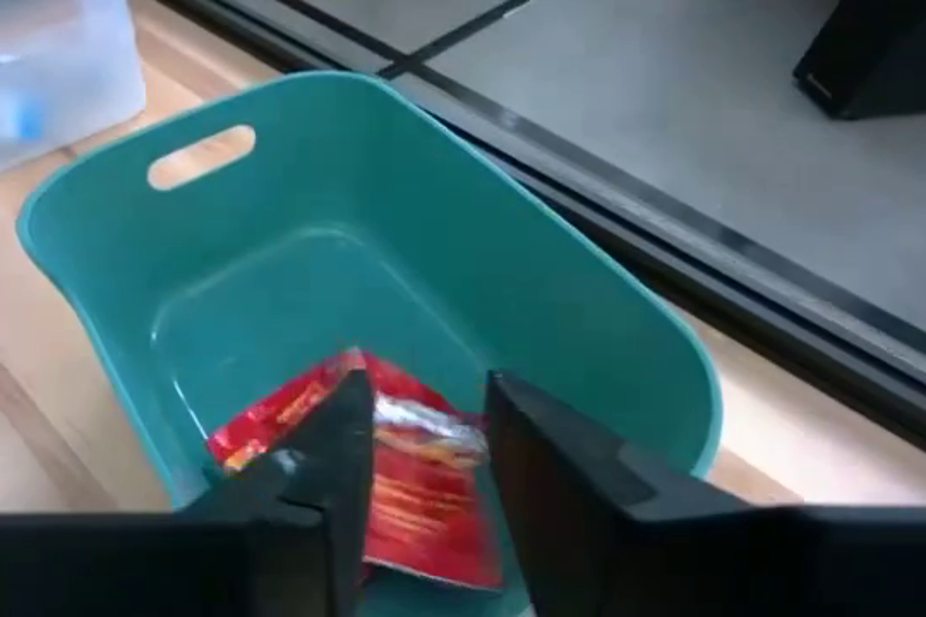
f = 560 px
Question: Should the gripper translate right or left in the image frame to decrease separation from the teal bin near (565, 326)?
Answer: right

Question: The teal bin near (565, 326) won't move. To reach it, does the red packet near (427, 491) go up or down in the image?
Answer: up

